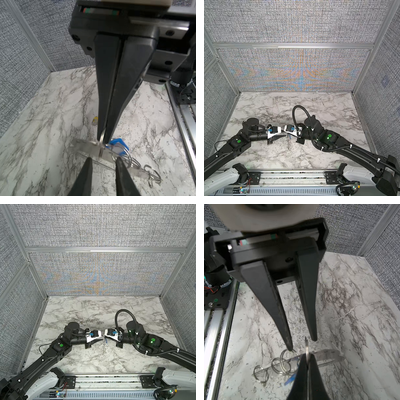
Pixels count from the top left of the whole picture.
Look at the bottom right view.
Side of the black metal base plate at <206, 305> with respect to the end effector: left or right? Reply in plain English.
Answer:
Compared with the jaws, the black metal base plate at <206, 305> is off to the left.
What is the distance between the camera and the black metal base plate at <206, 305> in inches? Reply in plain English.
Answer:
The black metal base plate at <206, 305> has a depth from the camera of 12.2 in.
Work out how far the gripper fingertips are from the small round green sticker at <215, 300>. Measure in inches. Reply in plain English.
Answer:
The distance separating the small round green sticker at <215, 300> from the fingertips is 14.1 in.
